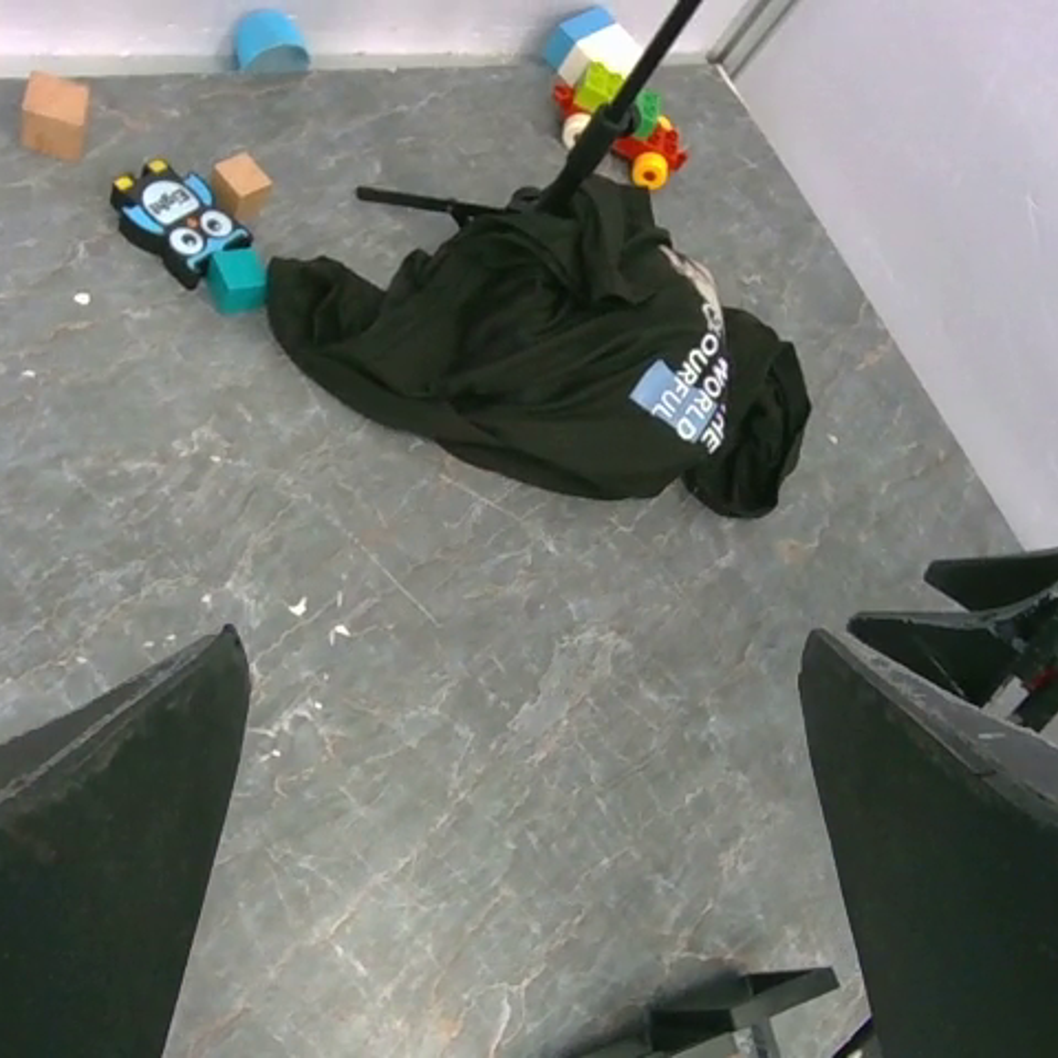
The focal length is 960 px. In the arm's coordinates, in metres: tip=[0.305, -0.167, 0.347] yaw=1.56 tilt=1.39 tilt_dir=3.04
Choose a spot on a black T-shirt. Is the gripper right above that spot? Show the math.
Black T-shirt: pixel (549, 347)
Where the gripper would land: (197, 896)
Gap right in the image ≈ 0.151 m
Gap up in the image ≈ 0.313 m
Image right, in the arm's axes = (cos(yaw), sin(yaw)) = (cos(1.56), sin(1.56)) = (0.011, 1.000)
Image up, in the arm's axes = (-sin(yaw), cos(yaw)) = (-1.000, 0.011)
Move = gap right × image right + gap up × image up = 0.151 × (0.011, 1.000) + 0.313 × (-1.000, 0.011) = (-0.311, 0.154) m
Target = tip + move = (0.305, -0.167) + (-0.311, 0.154) = (-0.006, -0.013) m
Length of the move = √((-0.311)² + 0.154²) = 0.347 m
Lined up (within 0.02 m)? 0.347 ≥ 0.02, so no
